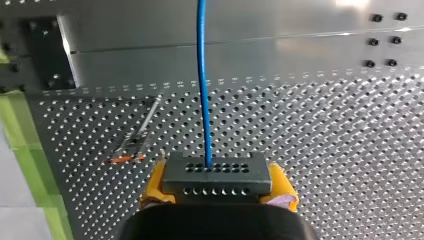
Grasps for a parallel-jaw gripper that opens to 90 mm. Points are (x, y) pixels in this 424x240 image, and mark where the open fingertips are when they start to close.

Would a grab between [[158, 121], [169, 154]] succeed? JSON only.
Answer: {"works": false, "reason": "misses"}

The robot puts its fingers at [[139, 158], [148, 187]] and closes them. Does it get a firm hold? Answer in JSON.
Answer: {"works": false, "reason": "misses"}

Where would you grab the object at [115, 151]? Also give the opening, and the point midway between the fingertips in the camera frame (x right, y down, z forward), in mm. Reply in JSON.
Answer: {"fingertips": [[105, 147], [158, 142]], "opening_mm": 58, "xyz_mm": [-89, 18, 329]}

